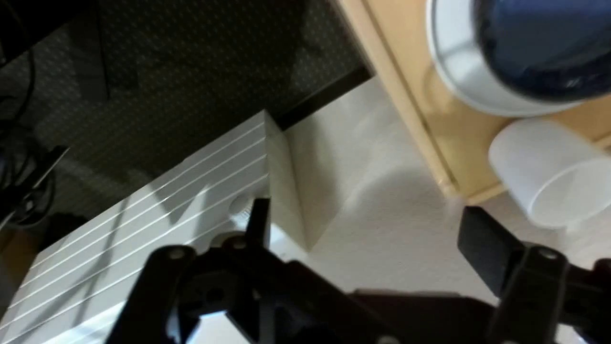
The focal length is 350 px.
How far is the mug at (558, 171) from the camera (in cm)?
35.6
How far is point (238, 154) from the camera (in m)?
0.936
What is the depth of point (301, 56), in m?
1.097
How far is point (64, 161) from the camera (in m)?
1.250
